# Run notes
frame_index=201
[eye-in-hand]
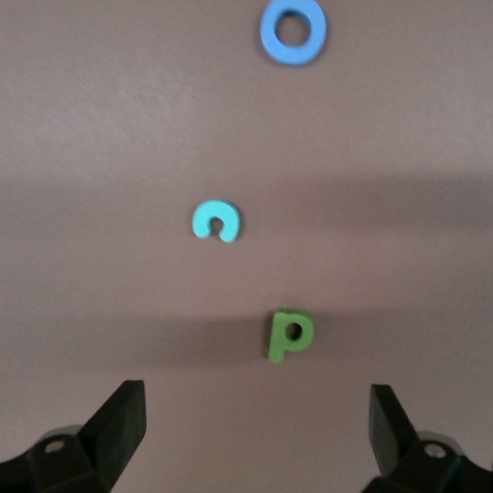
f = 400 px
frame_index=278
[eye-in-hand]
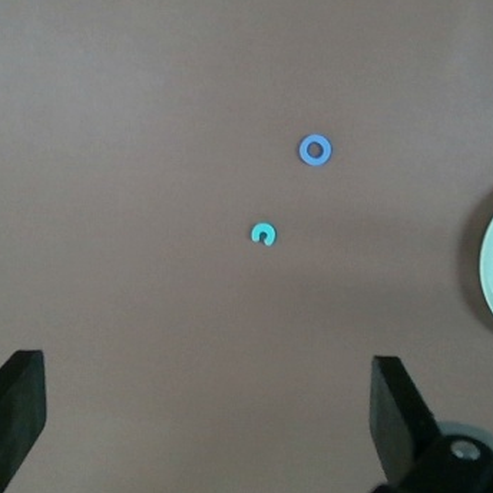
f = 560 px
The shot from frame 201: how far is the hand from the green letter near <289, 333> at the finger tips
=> Around 81 millimetres, I'd say.
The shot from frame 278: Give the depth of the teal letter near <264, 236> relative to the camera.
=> It's roughly 600 millimetres from the lens.
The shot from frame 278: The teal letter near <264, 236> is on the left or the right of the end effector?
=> Right!
